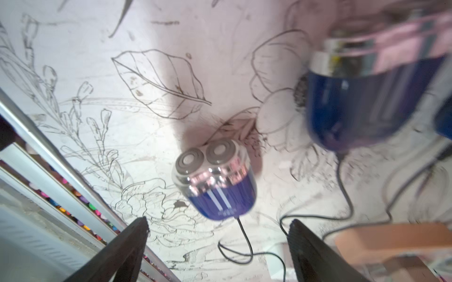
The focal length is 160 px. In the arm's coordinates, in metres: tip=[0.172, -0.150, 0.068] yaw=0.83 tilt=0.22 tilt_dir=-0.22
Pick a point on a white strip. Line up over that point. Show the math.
White strip: at (211, 194)
Where the gripper would land: (215, 195)
Offset right in the image ≈ -0.003 m
Offset up in the image ≈ 0.002 m
Image right, in the arm's axes = (cos(yaw), sin(yaw)) = (cos(0.83), sin(0.83)) = (0.675, 0.738)
Image up, in the arm's axes = (-sin(yaw), cos(yaw)) = (-0.738, 0.675)
Move = offset right × image right + offset up × image up = -0.003 × (0.675, 0.738) + 0.002 × (-0.738, 0.675) = (-0.004, -0.001) m
New position = tip + move = (0.172, -0.150) + (-0.004, -0.001) = (0.168, -0.151) m
Distance to move = √((-0.004)² + (-0.001)²) = 0.004 m
Already lined up (within 0.02 m)? 0.004 < 0.02, so yes
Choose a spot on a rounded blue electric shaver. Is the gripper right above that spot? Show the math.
Rounded blue electric shaver: at (374, 68)
Where the gripper would land: (215, 195)
Offset right in the image ≈ 0.069 m
Offset up in the image ≈ 0.079 m
Image right, in the arm's axes = (cos(yaw), sin(yaw)) = (cos(0.83), sin(0.83)) = (0.675, 0.738)
Image up, in the arm's axes = (-sin(yaw), cos(yaw)) = (-0.738, 0.675)
Move = offset right × image right + offset up × image up = 0.069 × (0.675, 0.738) + 0.079 × (-0.738, 0.675) = (-0.012, 0.104) m
New position = tip + move = (0.172, -0.150) + (-0.012, 0.104) = (0.160, -0.046) m
Distance to move = √((-0.012)² + 0.104²) = 0.105 m
Lined up (within 0.02 m)? 0.105 ≥ 0.02, so no
